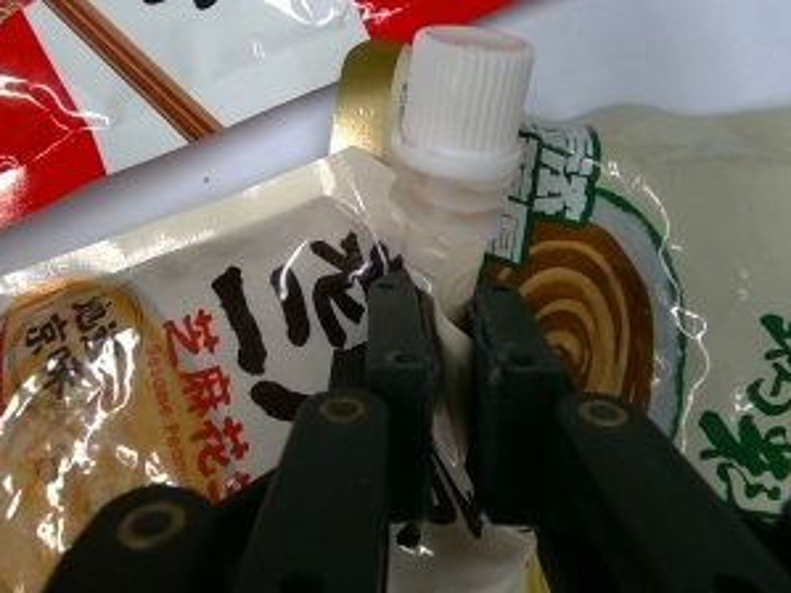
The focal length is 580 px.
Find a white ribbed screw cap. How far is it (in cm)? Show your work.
Position in the image: (472, 62)
Endpoints: (410, 93), (519, 112)
Size in the image = sqrt((519 - 410)^2 + (112 - 93)^2) = 111 px
True size: about 1.5 cm
Distance = focal length * true size / size in the image = 580 * 1.5 / 111 = 7.8 cm
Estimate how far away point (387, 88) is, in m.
0.113
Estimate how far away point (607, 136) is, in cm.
10.5
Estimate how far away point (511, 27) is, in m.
0.120
